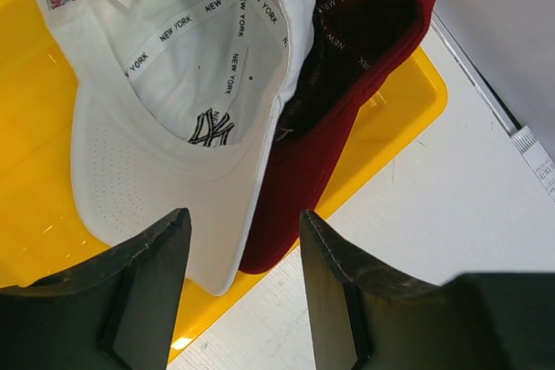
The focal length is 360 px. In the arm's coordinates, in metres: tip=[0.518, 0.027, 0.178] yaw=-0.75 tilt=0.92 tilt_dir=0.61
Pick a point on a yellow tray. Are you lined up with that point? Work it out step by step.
Yellow tray: at (29, 234)
Where the gripper would land, going straight down: (211, 203)
Offset right in the picture ~ -0.132 m
Offset up in the picture ~ -0.027 m
Picture right, in the arm's axes = (cos(yaw), sin(yaw)) = (cos(-0.75), sin(-0.75)) = (0.732, -0.682)
Picture up, in the arm's axes = (-sin(yaw), cos(yaw)) = (0.682, 0.732)
Move = offset right * picture right + offset up * picture up = -0.132 * (0.732, -0.682) + (-0.027) * (0.682, 0.732) = (-0.115, 0.070) m
Goal = tip + move = (0.518, 0.027) + (-0.115, 0.070) = (0.403, 0.097) m
Length of the move = sqrt((-0.115)**2 + 0.070**2) = 0.135 m
Lined up (within 0.02 m)? 0.135 >= 0.02, so no
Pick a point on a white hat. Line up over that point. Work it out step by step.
White hat: at (187, 72)
Where the gripper would land, going straight down: (211, 203)
Offset right in the picture ~ -0.014 m
Offset up in the picture ~ 0.100 m
Picture right, in the arm's axes = (cos(yaw), sin(yaw)) = (cos(-0.75), sin(-0.75)) = (0.732, -0.682)
Picture up, in the arm's axes = (-sin(yaw), cos(yaw)) = (0.682, 0.732)
Move = offset right * picture right + offset up * picture up = -0.014 * (0.732, -0.682) + 0.100 * (0.682, 0.732) = (0.058, 0.083) m
Goal = tip + move = (0.518, 0.027) + (0.058, 0.083) = (0.576, 0.110) m
Length of the move = sqrt(0.058**2 + 0.083**2) = 0.101 m
Lined up before moving (within 0.02 m)? 0.101 >= 0.02, so no
